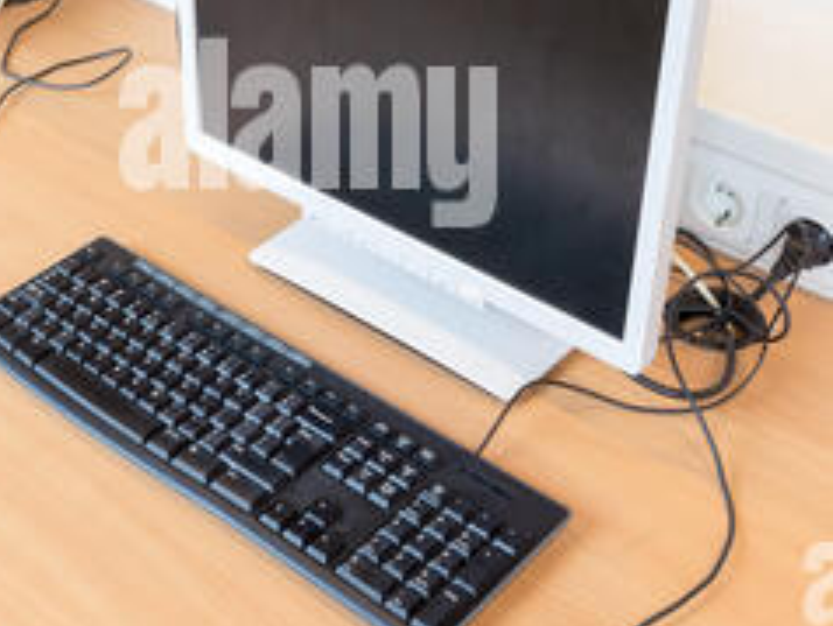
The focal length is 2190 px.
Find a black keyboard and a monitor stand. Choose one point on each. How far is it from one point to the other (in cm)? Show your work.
Black keyboard: at (271, 442), depth ≈ 135.5 cm
Monitor stand: at (411, 309), depth ≈ 147.2 cm
Difference across the image ≈ 11.9 cm
Depth difference = 147.2 - 135.5 = 11.7 cm
Straight-line distance = sqrt(difference across the image^2 + depth difference^2) = sqrt(11.9^2 + 11.7^2) = 16.7 cm
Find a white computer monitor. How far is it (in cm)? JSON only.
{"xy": [442, 50], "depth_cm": 133.3}
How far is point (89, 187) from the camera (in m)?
1.64
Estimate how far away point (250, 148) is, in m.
1.50
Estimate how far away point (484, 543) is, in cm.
128.5
